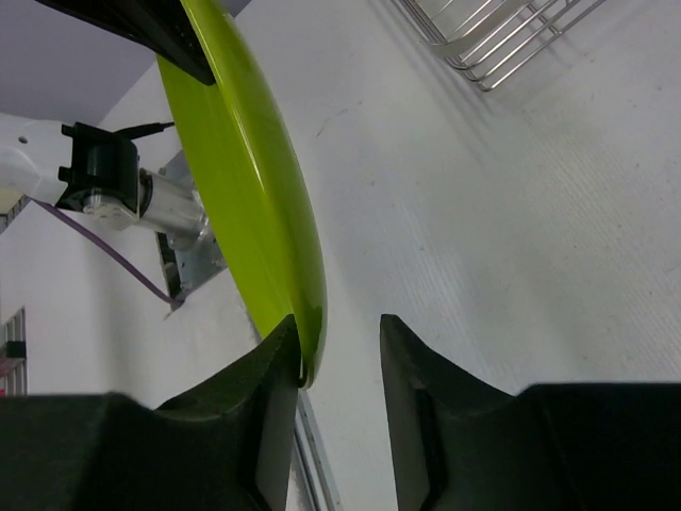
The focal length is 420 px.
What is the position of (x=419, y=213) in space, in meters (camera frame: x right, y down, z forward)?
(0.066, -0.040, 0.371)

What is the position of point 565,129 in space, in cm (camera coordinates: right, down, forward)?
(16.9, -9.9, 31.8)

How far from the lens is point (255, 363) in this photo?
9.7 cm

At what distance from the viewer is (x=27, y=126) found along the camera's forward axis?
36.6 cm

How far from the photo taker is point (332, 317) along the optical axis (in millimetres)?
400

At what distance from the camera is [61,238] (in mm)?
731

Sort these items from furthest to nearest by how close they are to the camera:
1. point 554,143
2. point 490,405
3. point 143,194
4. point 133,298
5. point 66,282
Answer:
point 66,282 > point 133,298 > point 143,194 > point 554,143 > point 490,405

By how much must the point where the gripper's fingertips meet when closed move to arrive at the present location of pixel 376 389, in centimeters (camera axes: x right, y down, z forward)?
(2.8, 9.0, 21.4)

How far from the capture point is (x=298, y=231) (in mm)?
121

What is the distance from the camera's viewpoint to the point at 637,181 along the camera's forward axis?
0.941 ft

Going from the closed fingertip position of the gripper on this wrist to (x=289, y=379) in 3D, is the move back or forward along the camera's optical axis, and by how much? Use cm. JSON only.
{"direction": "back", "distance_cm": 5.2}

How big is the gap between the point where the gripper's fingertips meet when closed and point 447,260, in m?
0.220

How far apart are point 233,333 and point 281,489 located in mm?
392

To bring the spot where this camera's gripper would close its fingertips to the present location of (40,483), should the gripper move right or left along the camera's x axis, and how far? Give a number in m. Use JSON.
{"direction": "left", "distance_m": 0.020}

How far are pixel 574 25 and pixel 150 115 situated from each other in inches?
22.28

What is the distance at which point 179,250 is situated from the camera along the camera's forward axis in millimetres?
524

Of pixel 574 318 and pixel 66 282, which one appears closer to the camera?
pixel 574 318

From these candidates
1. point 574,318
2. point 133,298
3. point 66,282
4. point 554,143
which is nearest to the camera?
point 574,318

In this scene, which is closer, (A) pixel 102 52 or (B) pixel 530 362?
(B) pixel 530 362

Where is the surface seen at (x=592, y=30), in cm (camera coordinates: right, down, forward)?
(19.1, -17.7, 32.1)

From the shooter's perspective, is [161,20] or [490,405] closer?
[490,405]

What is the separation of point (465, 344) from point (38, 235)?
0.821 metres

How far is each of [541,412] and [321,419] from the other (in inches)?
14.98

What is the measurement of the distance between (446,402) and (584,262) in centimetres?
27.3

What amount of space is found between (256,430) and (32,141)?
0.421 m

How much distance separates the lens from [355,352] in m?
0.380

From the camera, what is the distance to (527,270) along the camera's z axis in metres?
0.314
